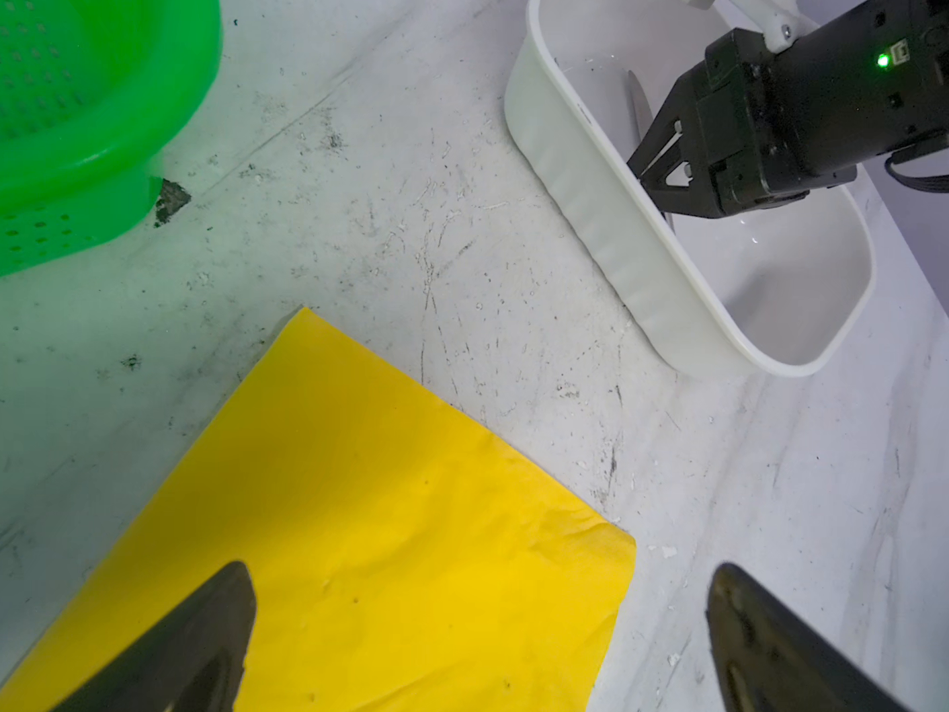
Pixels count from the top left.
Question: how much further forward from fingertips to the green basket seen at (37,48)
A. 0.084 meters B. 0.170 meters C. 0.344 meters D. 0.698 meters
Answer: B

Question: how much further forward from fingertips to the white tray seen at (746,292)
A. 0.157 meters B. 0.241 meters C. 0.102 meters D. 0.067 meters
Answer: B

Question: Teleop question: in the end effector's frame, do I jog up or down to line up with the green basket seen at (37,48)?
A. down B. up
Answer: B

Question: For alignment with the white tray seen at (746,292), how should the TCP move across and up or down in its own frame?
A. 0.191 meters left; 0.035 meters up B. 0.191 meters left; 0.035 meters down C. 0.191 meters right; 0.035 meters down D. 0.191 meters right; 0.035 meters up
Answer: C

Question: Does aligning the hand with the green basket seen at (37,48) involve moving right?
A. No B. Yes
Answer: A

